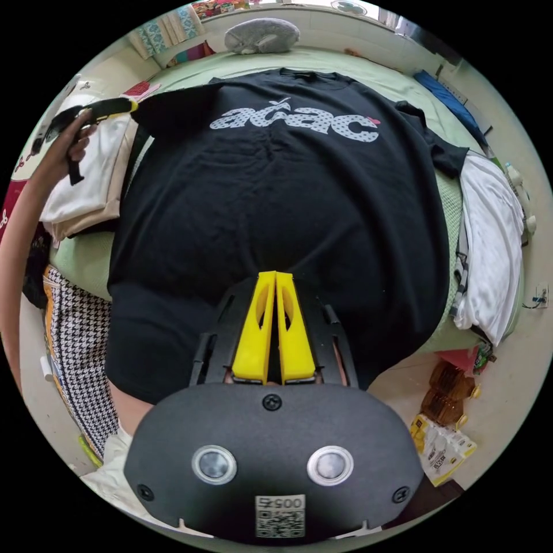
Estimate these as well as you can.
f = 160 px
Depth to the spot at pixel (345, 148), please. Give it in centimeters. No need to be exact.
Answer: roughly 16 centimeters
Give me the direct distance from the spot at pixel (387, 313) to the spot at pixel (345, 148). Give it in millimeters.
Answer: roughly 213 millimeters
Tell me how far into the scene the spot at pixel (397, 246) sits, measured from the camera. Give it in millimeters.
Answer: roughly 142 millimeters
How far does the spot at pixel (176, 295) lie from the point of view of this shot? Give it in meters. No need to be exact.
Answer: roughly 0.18 meters
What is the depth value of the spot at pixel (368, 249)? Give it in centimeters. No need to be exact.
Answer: roughly 15 centimeters
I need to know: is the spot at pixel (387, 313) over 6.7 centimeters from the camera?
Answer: yes
